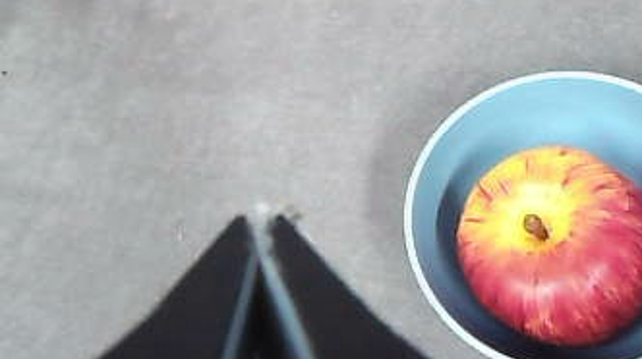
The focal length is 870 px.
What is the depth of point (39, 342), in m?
0.453
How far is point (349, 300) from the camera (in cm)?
10.1
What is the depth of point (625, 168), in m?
0.366
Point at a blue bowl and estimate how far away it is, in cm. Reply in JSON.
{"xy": [602, 114], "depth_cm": 36.2}
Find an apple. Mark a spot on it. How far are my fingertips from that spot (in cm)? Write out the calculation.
Where the fingertips would meet: pixel (262, 236), depth ≈ 13.4 cm
Apple: pixel (559, 234), depth ≈ 31.8 cm
Ahead = object depth - fingertip depth = 31.8 - 13.4 = 18.4 cm
Right of the fingertips ≈ 10.8 cm
Down from the fingertips ≈ 3.5 cm
Total distance = √(ahead² + right² + down²) = √(18.4² + 10.8² + 3.5²) = 21.6 cm
